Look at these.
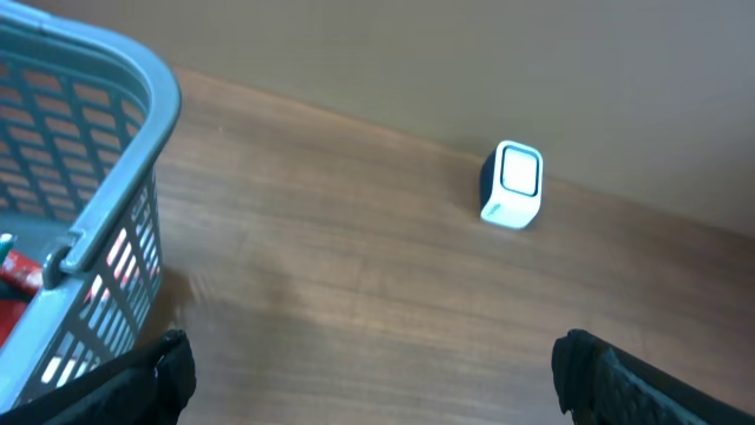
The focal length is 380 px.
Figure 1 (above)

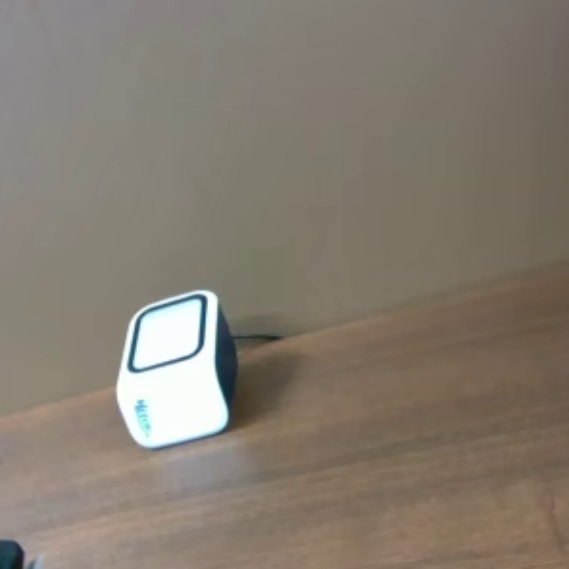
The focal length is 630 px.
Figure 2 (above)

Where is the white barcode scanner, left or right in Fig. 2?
left
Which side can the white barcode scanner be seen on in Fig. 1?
right
